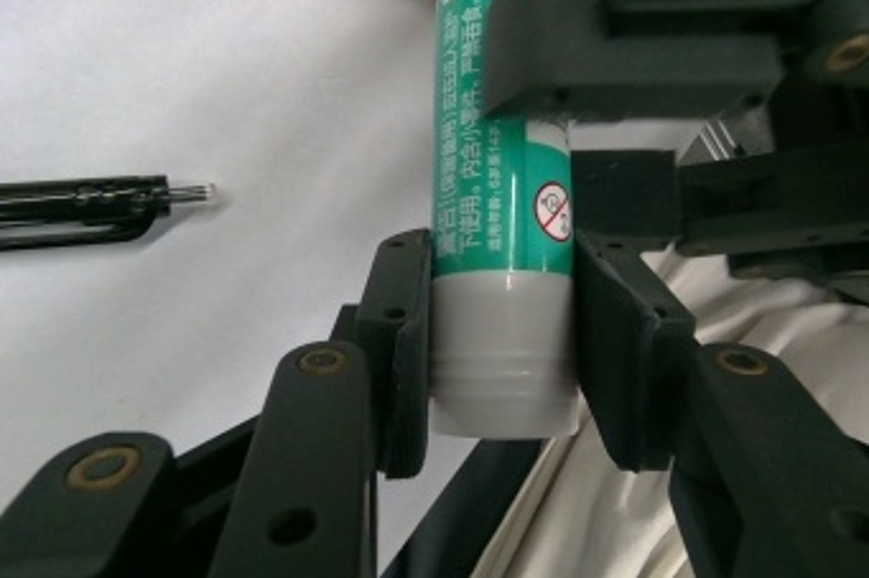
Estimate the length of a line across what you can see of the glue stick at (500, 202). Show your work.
True size ≈ 2.3 cm
Edges: (434, 202), (569, 204)
Size in pixels = √((569 − 434)² + (204 − 202)²) = 135 px
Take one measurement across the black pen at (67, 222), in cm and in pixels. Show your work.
True size ≈ 1.5 cm
Edges: (65, 182), (69, 245)
Size in pixels = √((69 − 65)² + (245 − 182)²) = 63 px
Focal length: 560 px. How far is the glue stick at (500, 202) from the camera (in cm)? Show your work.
Distance = focal length × true size ÷ size in pixels = 560 × 2.3 ÷ 135 = 9.5 cm
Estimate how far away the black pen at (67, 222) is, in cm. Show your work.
Distance = focal length × true size ÷ size in pixels = 560 × 1.5 ÷ 63 = 13.3 cm
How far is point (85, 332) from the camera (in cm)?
13.5
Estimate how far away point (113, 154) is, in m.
0.14
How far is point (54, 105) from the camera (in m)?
0.13
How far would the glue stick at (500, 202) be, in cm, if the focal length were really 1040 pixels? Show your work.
Distance = focal length × true size ÷ size in pixels = 1040 × 2.3 ÷ 135 = 17.7 cm
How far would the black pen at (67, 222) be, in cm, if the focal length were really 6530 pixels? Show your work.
Distance = focal length × true size ÷ size in pixels = 6530 × 1.5 ÷ 63 = 155.5 cm
